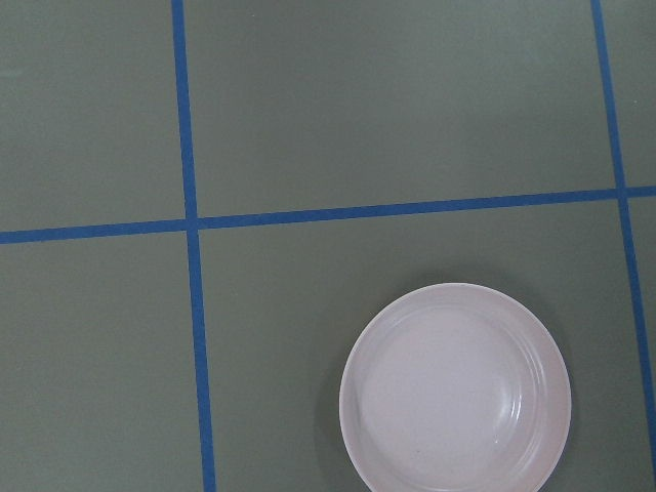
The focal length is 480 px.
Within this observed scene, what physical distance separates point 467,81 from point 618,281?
237 mm

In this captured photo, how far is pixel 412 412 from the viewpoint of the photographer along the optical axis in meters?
0.416

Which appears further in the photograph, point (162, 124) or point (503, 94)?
point (503, 94)

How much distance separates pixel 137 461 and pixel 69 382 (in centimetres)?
8.7

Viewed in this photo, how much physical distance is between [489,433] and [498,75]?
0.332 metres

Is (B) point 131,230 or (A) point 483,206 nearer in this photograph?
(B) point 131,230

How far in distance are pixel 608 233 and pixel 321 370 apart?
300 millimetres

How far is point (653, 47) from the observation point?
0.474 meters

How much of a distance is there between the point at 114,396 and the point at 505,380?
0.339 metres

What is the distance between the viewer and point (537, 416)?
1.380ft

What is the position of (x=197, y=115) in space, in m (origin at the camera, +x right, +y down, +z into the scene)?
(-0.117, -0.119, 0.425)

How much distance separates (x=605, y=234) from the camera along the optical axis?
0.452 m

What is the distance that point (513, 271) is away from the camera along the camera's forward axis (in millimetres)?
440

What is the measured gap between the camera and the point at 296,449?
0.410 meters

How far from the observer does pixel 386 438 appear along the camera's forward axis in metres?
0.411

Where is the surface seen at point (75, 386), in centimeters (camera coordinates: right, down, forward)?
(-21.1, 11.6, 39.7)

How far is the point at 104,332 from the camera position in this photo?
1.320 feet

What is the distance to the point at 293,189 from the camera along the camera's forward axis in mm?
427

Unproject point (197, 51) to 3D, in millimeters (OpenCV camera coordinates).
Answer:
(-118, -177, 429)

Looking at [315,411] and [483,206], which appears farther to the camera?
[483,206]

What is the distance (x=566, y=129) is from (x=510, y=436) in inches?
11.45
